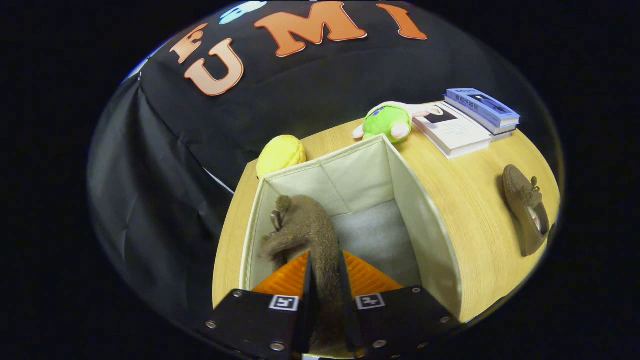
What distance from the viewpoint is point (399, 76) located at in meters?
0.470

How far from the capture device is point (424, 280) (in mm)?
162

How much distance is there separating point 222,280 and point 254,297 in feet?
1.387

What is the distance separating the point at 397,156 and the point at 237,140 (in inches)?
30.77

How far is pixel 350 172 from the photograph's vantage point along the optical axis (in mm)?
231

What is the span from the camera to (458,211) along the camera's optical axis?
223 millimetres

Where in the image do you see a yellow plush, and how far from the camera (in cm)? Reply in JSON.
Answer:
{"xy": [279, 155], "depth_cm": 43.0}

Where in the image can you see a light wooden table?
(470,200)

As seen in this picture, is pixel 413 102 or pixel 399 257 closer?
pixel 399 257

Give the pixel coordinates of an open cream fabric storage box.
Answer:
(425, 235)

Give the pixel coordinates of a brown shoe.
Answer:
(525, 209)

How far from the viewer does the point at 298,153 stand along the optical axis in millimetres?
442

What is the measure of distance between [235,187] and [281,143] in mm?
699

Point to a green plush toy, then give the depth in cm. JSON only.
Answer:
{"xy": [387, 121], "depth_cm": 32.6}

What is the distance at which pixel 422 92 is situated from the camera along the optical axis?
510 mm

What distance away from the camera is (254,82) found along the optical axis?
48.6 cm

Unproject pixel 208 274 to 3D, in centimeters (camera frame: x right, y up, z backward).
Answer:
(-62.1, -54.2, -58.3)

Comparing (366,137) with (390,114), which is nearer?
(390,114)

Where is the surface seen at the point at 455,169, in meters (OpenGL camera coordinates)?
(0.293, 0.043, -0.281)

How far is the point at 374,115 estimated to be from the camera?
0.354 m

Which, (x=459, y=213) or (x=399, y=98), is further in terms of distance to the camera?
(x=399, y=98)

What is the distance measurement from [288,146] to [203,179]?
679 mm
